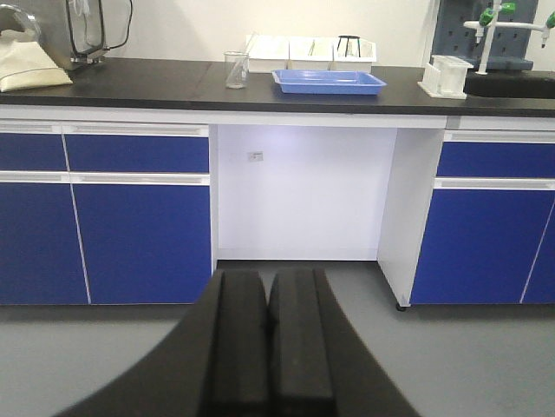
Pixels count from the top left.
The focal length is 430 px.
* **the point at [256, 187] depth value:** 160.6 centimeters
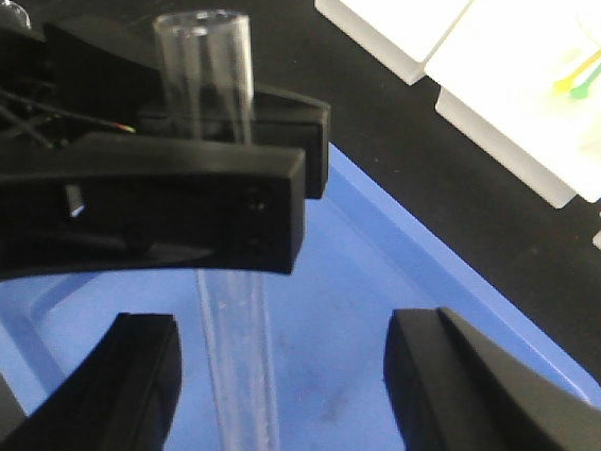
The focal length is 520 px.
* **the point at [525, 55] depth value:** 45.0 centimeters
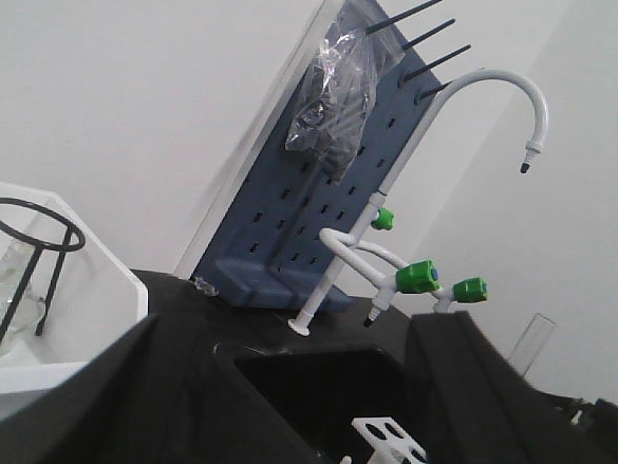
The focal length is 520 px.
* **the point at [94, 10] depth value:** 54.5 centimeters
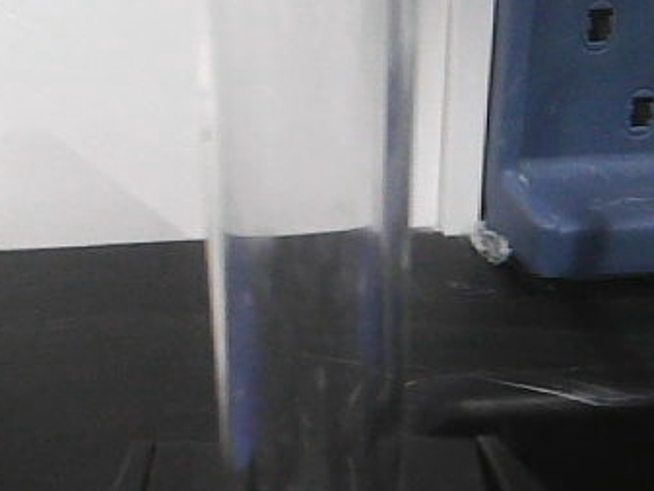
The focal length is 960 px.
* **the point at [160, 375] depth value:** 49.0 centimeters
